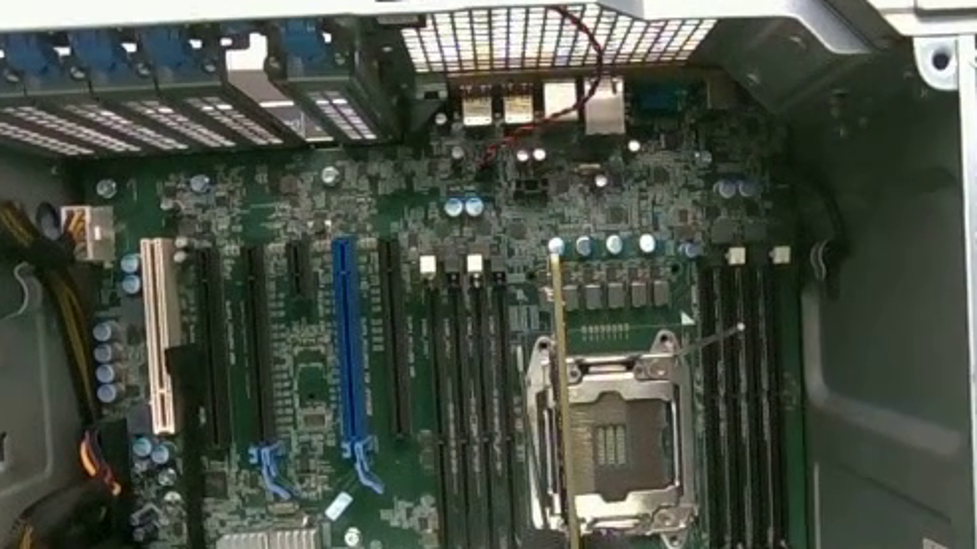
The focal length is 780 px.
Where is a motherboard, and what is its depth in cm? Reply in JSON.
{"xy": [351, 442], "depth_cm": 34.5}
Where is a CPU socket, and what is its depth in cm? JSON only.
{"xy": [633, 476], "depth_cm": 35.9}
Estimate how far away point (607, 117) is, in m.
0.328
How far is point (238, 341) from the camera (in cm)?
35.4
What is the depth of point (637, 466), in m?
0.359
